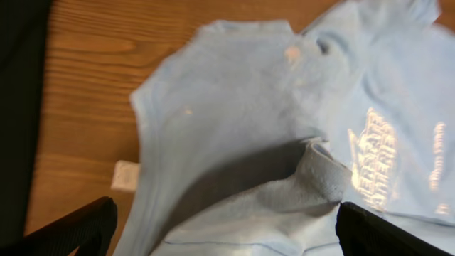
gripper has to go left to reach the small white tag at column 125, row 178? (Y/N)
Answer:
Y
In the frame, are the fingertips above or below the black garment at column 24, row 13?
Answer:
below
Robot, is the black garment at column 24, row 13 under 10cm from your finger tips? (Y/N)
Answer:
N
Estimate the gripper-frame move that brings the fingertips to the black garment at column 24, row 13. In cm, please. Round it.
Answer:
left by 19cm, then up by 7cm, then forward by 17cm
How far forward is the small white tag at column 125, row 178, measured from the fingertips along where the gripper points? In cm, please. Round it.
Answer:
11cm
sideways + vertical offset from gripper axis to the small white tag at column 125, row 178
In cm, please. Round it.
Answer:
left by 10cm, then down by 7cm
